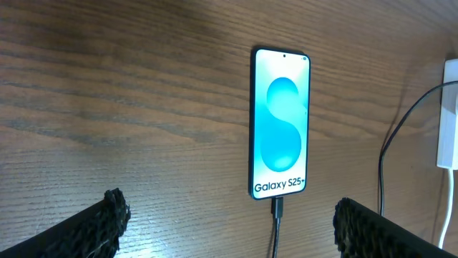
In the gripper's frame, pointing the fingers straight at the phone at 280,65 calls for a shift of 5.4 cm to the right and 2.4 cm up.
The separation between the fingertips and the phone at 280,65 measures 19.0 cm.
